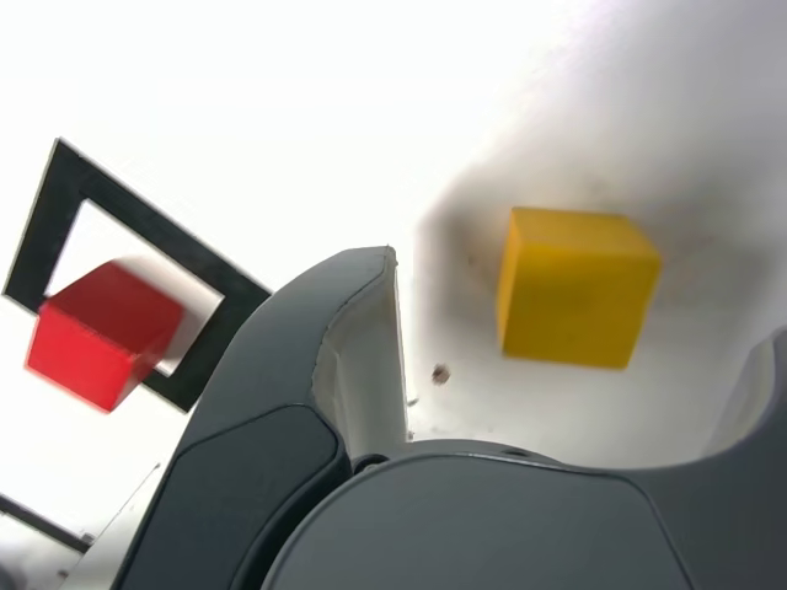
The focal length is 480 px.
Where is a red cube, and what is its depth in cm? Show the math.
Pixel: (101, 334)
Endpoints: (68, 390), (134, 276)
Apparent size = sqrt((134 - 68)**2 + (390 - 276)**2) = 132 px
Real size ~ 5.4 cm
Distance = focal length * real size / apparent size = 480 * 5.4 / 132 = 19.6 cm
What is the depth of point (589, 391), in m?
0.205
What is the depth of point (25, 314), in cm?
23.9
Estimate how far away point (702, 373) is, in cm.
19.1
